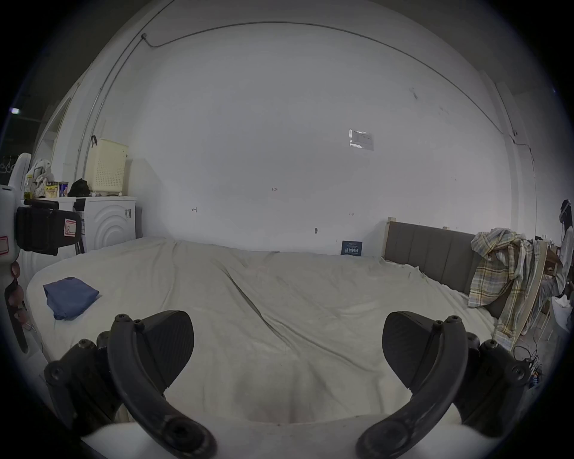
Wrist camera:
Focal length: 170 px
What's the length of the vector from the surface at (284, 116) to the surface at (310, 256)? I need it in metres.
1.102 m
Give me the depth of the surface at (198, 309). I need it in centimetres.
43.0 cm
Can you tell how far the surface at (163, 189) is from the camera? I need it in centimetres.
121.5 cm
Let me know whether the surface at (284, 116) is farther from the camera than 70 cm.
Yes
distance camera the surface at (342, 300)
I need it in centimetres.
56.6 cm
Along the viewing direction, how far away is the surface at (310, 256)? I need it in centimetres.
113.7 cm
